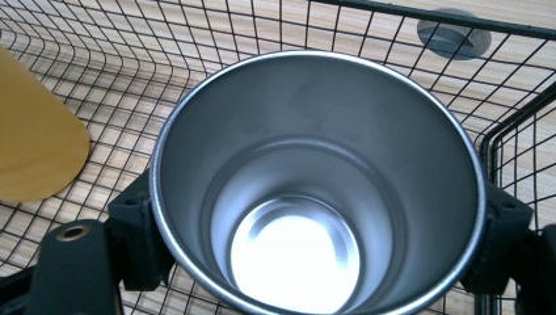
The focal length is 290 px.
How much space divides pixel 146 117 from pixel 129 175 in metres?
0.039

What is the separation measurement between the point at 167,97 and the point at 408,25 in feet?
0.582

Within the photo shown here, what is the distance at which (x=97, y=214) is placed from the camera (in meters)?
0.160

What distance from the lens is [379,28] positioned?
204mm

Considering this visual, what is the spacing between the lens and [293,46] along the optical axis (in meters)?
0.201

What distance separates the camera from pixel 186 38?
0.689 ft

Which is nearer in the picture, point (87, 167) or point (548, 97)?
point (548, 97)

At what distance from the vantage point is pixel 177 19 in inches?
8.59

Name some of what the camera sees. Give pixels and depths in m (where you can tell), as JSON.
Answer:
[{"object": "small grey disc", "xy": [454, 33], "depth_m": 0.199}, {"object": "yellow cup", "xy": [37, 131], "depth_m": 0.134}, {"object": "steel cup", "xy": [315, 183]}]

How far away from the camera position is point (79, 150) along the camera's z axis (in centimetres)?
16.3

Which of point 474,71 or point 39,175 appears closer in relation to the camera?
point 39,175

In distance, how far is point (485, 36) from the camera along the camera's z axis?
0.648 ft

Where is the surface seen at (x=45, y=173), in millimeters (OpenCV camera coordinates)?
(-121, 9, 147)

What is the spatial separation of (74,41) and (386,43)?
23.0 cm

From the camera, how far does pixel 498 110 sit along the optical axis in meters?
0.175

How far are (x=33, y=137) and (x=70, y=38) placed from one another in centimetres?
12.3

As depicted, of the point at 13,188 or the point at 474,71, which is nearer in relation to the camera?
the point at 13,188

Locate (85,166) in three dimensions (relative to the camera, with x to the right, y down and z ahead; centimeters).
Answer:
(-11.6, 0.5, 17.1)
